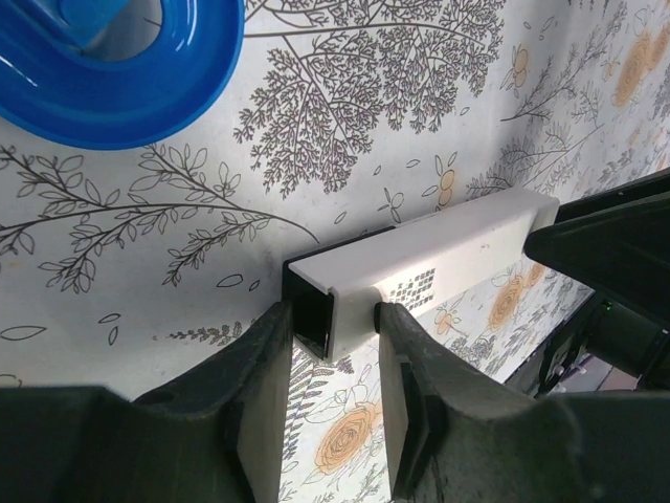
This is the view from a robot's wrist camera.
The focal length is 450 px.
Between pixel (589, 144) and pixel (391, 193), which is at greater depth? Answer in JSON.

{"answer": "pixel (589, 144)"}

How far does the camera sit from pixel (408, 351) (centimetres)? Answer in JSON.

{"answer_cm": 9.9}

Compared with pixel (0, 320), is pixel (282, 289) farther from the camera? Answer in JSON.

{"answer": true}

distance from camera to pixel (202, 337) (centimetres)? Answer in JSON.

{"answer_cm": 13.5}

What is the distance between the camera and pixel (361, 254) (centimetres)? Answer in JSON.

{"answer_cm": 14.9}

